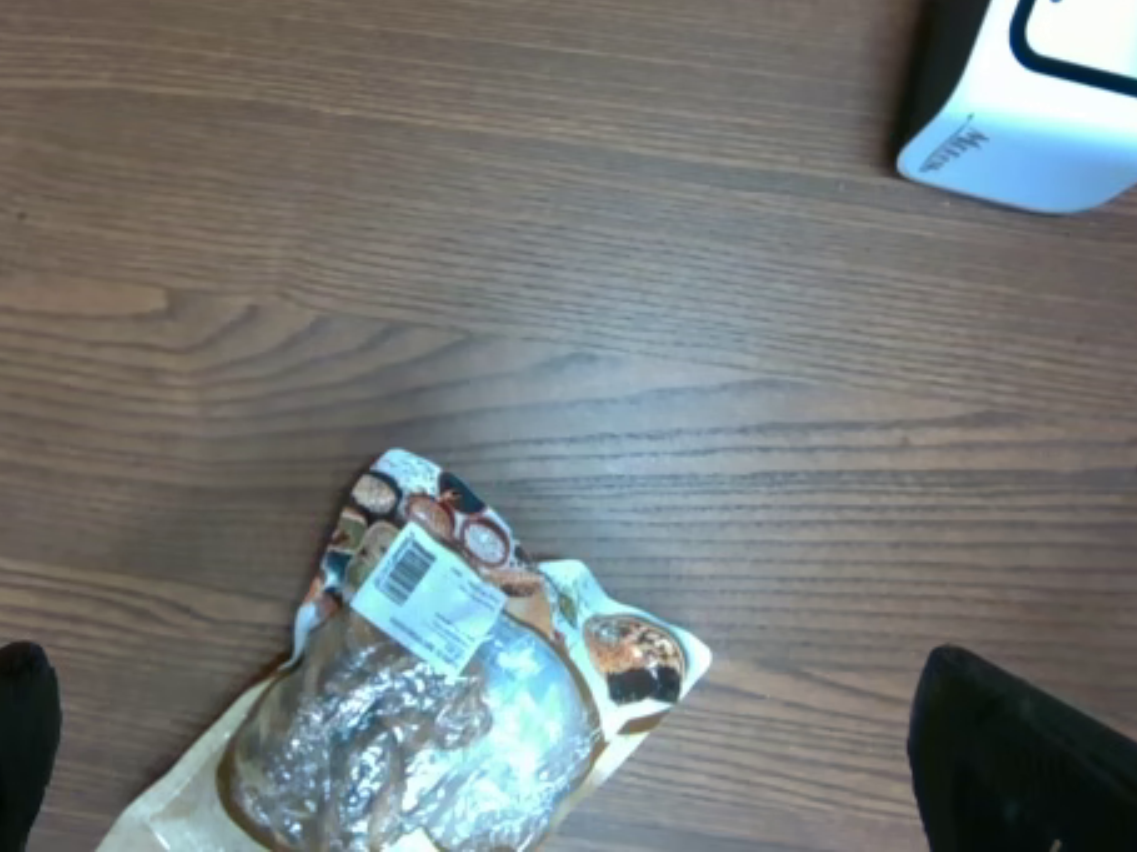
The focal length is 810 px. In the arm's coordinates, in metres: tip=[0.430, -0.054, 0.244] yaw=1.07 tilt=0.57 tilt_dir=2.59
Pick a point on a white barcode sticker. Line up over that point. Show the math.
White barcode sticker: pixel (423, 598)
Where the gripper would land: (454, 554)
Error right in the image ≈ -0.011 m
Error up in the image ≈ -0.015 m
Image right, in the arm's axes = (cos(yaw), sin(yaw)) = (cos(1.07), sin(1.07)) = (0.480, 0.877)
Image up, in the arm's axes = (-sin(yaw), cos(yaw)) = (-0.877, 0.480)
Move = error right × image right + error up × image up = -0.011 × (0.480, 0.877) + (-0.015) × (-0.877, 0.480) = (0.008, -0.017) m
New position = tip + move = (0.430, -0.054) + (0.008, -0.017) = (0.438, -0.071) m
Distance to move = √(0.008² + (-0.017)²) = 0.019 m
Lined up before moving (within 0.02 m)? 0.019 < 0.02, so yes
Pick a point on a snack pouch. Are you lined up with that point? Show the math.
Snack pouch: pixel (473, 688)
Where the gripper would land: (454, 554)
Error right in the image ≈ 0.008 m
Error up in the image ≈ -0.048 m
Image right, in the arm's axes = (cos(yaw), sin(yaw)) = (cos(1.07), sin(1.07)) = (0.480, 0.877)
Image up, in the arm's axes = (-sin(yaw), cos(yaw)) = (-0.877, 0.480)
Move = error right × image right + error up × image up = 0.008 × (0.480, 0.877) + (-0.048) × (-0.877, 0.480) = (0.046, -0.016) m
New position = tip + move = (0.430, -0.054) + (0.046, -0.016) = (0.476, -0.070) m
Distance to move = √(0.046² + (-0.016)²) = 0.049 m
Lined up (within 0.02 m)? 0.049 ≥ 0.02, so no
